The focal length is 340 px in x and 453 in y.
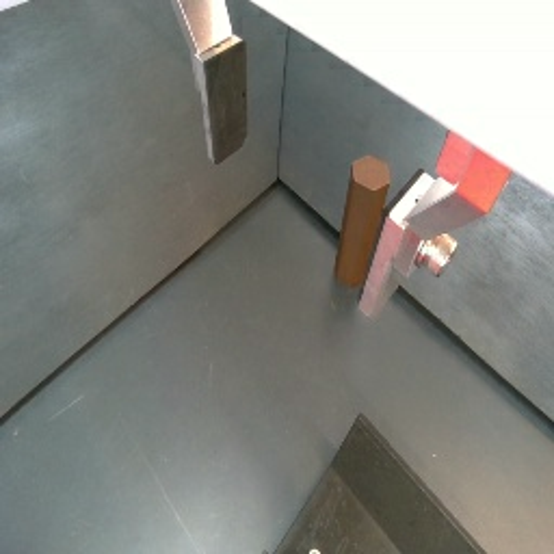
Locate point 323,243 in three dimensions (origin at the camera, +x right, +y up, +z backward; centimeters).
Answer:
(5.9, 3.0, -37.5)

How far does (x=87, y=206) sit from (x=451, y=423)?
34.8 cm

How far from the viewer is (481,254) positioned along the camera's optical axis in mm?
302

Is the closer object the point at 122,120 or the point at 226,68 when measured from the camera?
the point at 226,68

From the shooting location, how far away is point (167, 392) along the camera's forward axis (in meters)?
0.296

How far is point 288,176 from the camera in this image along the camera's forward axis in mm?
401

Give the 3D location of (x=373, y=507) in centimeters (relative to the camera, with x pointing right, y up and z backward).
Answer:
(7.5, -12.5, -24.5)

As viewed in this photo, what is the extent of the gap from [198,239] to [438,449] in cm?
26.8

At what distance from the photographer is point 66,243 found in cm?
29.7

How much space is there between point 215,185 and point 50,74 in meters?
0.161

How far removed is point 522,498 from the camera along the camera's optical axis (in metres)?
0.257

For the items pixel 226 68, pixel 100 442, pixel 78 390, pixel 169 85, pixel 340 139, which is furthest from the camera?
pixel 340 139

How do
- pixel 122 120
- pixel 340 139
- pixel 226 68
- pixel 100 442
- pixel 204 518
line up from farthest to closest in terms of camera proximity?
pixel 340 139
pixel 122 120
pixel 100 442
pixel 204 518
pixel 226 68

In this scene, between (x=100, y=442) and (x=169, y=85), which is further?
(x=169, y=85)

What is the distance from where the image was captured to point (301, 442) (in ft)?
0.909

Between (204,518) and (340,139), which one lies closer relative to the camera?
(204,518)

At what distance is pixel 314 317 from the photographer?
33.2cm

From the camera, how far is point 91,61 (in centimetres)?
30.2

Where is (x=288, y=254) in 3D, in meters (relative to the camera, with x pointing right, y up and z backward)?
(0.020, 0.020, -0.368)

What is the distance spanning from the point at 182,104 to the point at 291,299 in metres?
0.186

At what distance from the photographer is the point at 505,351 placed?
0.291 meters

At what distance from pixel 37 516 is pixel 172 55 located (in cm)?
32.3

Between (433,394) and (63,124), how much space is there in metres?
0.369
